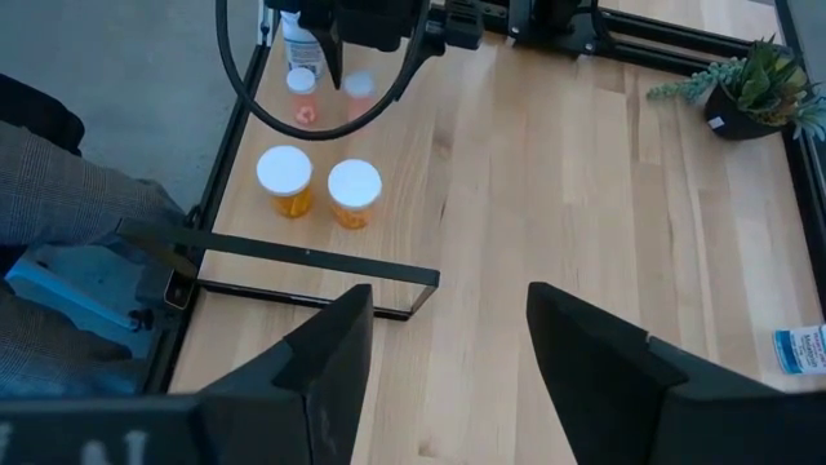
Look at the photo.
- What is the depth value of the white cap @ 285,167? Roughly is fine. Say it as you would aloud.
- Three hundred fifty-two millimetres.
- Looking at the picture, what's the actual width of the white cap @ 285,167? Roughly is fine. Say it as you would aloud.
- Forty-five millimetres.
